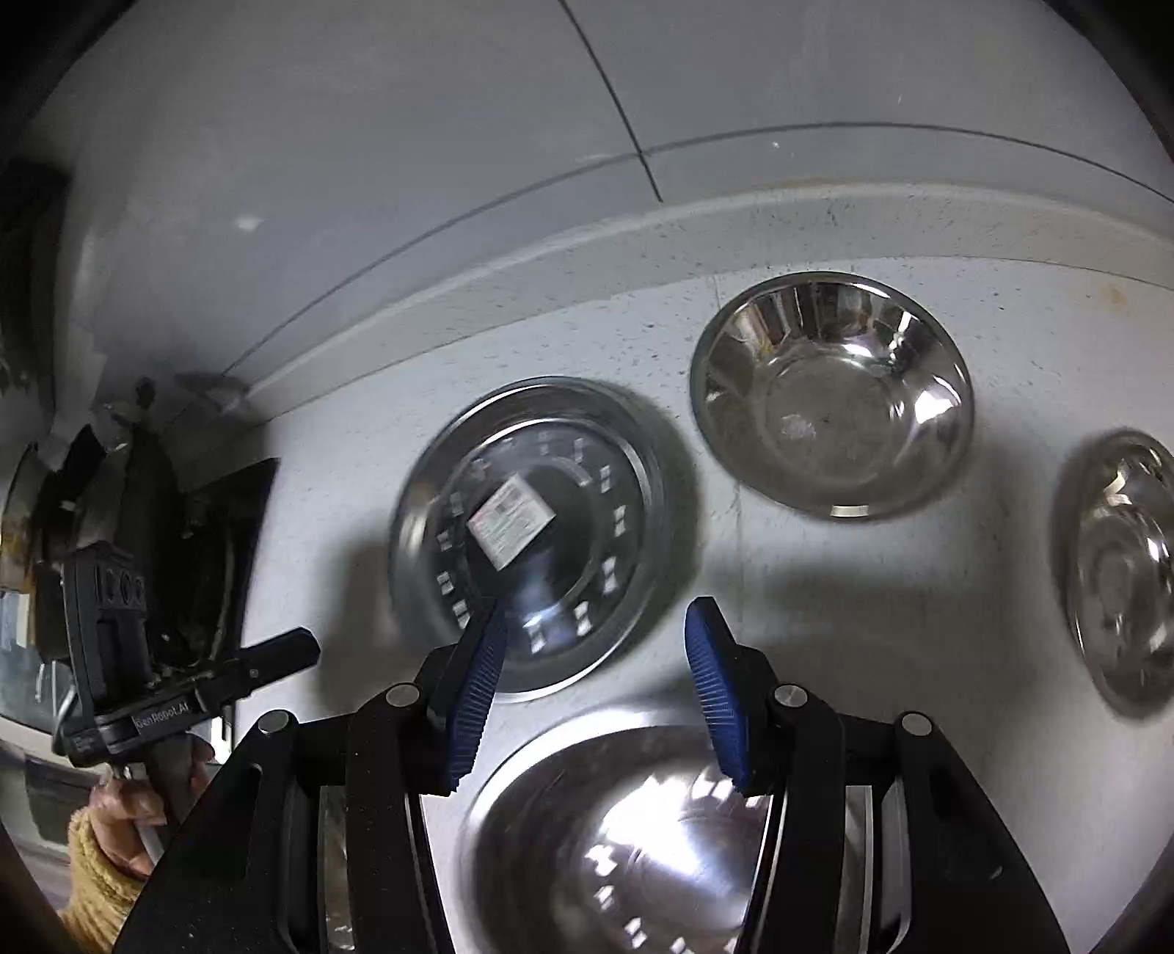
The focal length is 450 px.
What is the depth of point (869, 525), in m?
0.167
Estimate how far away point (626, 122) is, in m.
0.187
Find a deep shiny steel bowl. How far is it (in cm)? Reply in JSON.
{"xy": [833, 393], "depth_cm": 18.6}
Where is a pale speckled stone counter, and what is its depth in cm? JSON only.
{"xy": [353, 456], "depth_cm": 33.4}
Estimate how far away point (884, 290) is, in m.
0.163
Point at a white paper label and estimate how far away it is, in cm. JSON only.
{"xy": [510, 521], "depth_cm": 24.0}
